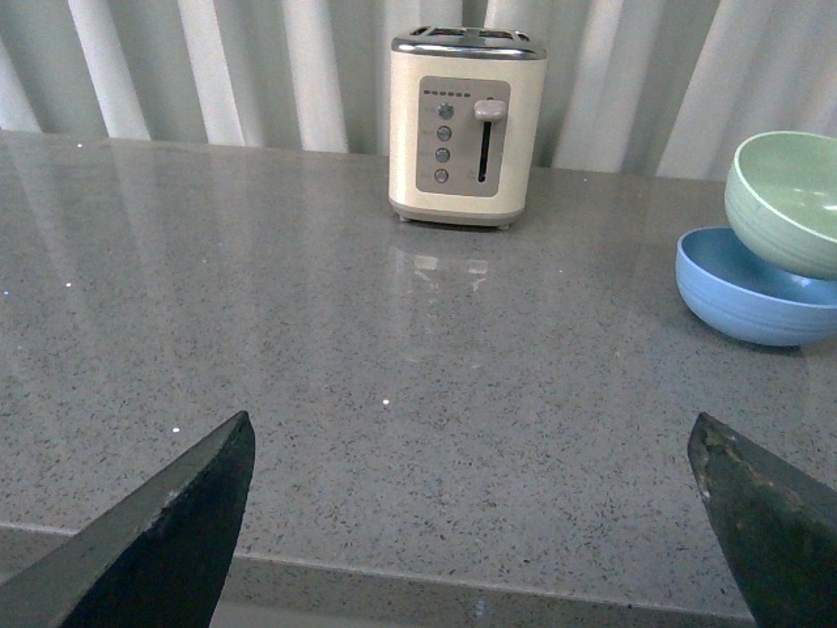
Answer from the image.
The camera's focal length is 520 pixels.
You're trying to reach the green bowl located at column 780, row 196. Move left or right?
right
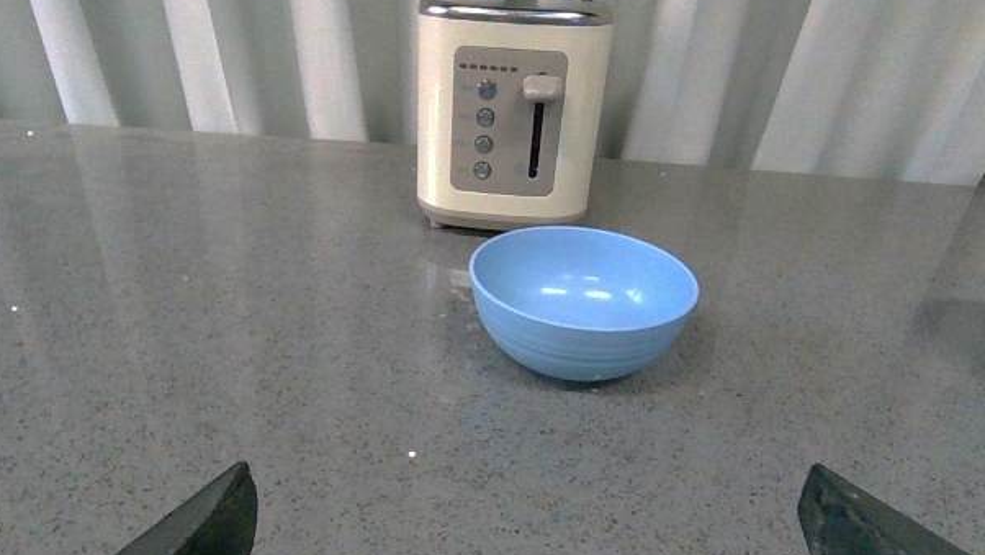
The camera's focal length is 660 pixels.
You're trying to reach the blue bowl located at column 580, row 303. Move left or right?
right
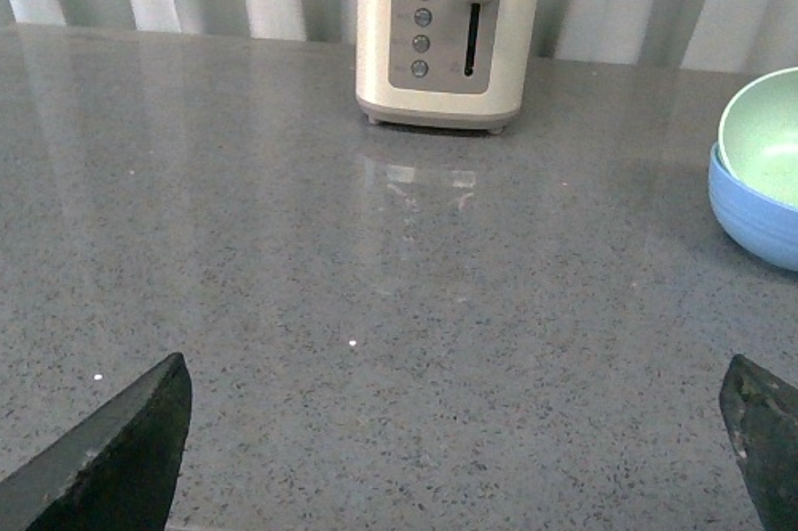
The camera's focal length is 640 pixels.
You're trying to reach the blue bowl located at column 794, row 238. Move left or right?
right
